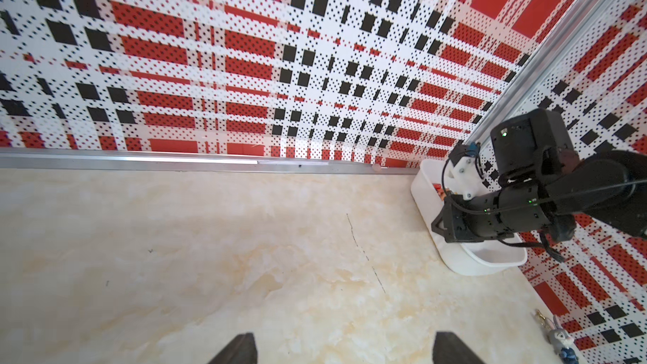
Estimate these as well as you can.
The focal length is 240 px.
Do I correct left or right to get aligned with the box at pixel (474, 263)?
right
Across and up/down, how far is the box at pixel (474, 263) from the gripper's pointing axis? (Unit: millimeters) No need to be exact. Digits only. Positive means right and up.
(226, -176)
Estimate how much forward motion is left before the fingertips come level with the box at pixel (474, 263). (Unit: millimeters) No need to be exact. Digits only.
267
